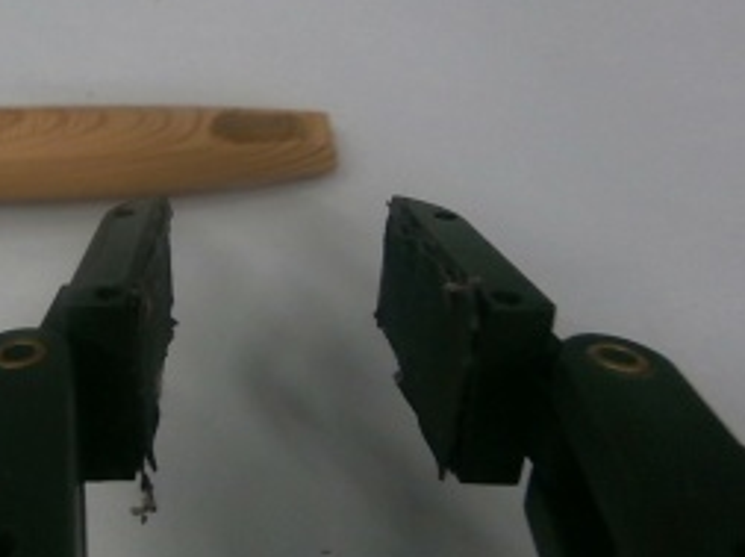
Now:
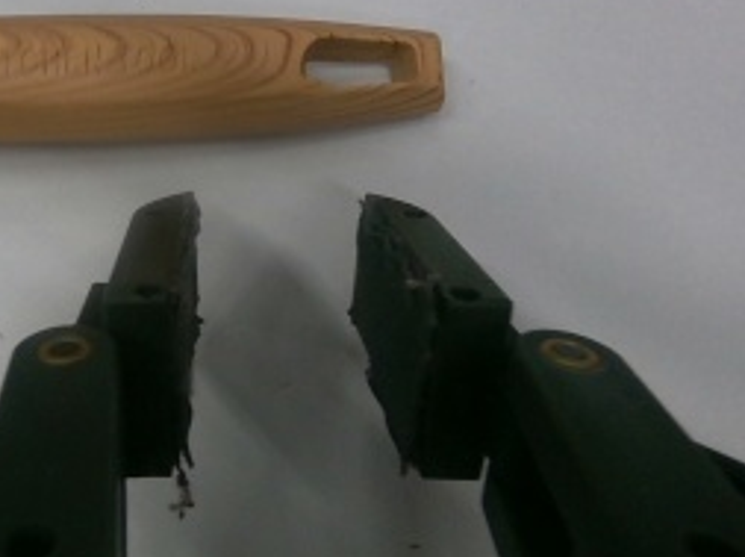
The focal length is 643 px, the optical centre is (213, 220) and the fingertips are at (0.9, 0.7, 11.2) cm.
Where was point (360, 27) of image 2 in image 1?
[262, 108]
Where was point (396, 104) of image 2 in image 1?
[295, 160]
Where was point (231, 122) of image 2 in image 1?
[158, 176]
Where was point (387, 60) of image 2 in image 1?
[283, 126]
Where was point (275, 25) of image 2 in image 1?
[193, 107]
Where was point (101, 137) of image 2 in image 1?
[53, 191]
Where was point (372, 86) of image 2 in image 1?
[272, 142]
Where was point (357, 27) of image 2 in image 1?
[259, 108]
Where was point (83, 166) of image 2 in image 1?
[43, 218]
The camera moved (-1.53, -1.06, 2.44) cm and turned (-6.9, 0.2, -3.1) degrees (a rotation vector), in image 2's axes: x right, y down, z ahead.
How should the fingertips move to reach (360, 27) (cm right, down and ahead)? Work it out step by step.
In image 1: (262, 108)
Lens distortion: small
With the camera's turn undone = (262, 108) rotated by (6.9, -0.2, 3.1) degrees = (269, 29)
Parallax in x = 269 - 360 = -91 px
Pixels from centre = 269 - 213 = 56 px
Depth = (focal length * move right - pixels from centre * move ahead) / parallax = (643 * (-1.53) - 56 * 2.44) / (-91) = (-983.79 - 136.64) / (-91) = -1120.43 / (-91) = 12.3 cm
Right of the camera = (x - centre x) * depth / focal length = (360 - 213) * 12.3 / 643 = 2.8 cm
Down from the camera = (y - centre y) * depth / focal length = (27 - 220) * 12.3 / 643 = -3.7 cm
Offset = (right, down, depth) - fingertips = (2.8, -3.7, 12.3) - (0.9, 0.7, 11.2) = (1.9, -4.4, 1.1) cm
Between the fingers? no
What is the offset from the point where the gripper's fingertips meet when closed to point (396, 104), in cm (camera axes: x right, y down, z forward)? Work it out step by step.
In image 1: (295, 160)
Lens distortion: small
With the camera's turn undone = (295, 160) rotated by (6.9, -0.2, 3.1) degrees = (300, 85)
Parallax in x = 300 - 396 = -96 px
Pixels from centre = 300 - 213 = 87 px
Depth = (focal length * move right - pixels from centre * move ahead) / parallax = (643 * (-1.53) - 87 * 2.44) / (-96) = (-983.79 - 212.28) / (-96) = -1196.07 / (-96) = 12.5 cm
Right of the camera = (x - centre x) * depth / focal length = (396 - 213) * 12.5 / 643 = 3.6 cm
Down from the camera = (y - centre y) * depth / focal length = (104 - 220) * 12.5 / 643 = -2.3 cm
Offset = (right, down, depth) - fingertips = (3.6, -2.3, 12.5) - (0.9, 0.7, 11.2) = (2.7, -3.0, 1.3) cm
Between the fingers? no
